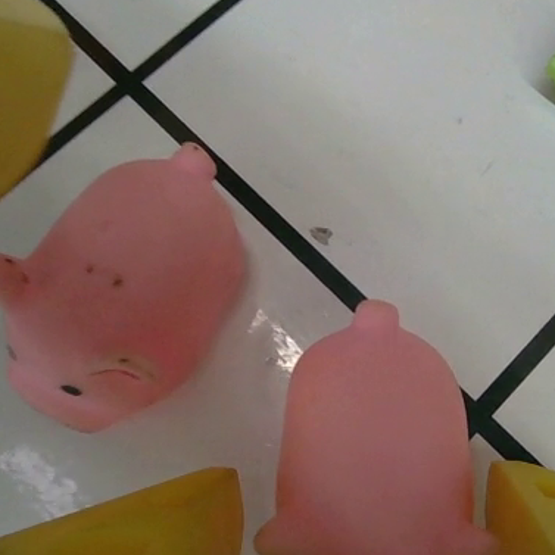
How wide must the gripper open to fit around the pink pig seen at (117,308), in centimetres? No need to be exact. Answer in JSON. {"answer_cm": 4}
